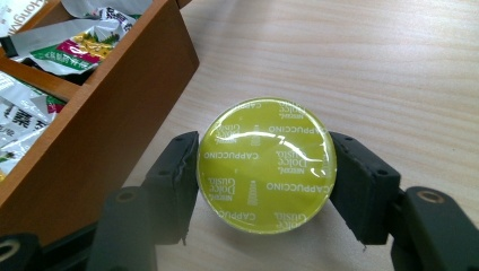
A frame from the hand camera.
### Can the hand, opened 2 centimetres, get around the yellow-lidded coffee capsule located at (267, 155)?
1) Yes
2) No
2

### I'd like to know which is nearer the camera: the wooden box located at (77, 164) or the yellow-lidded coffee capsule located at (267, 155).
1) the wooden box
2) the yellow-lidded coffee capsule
2

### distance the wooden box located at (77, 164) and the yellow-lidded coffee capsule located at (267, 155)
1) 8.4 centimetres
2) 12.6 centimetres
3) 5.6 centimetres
1

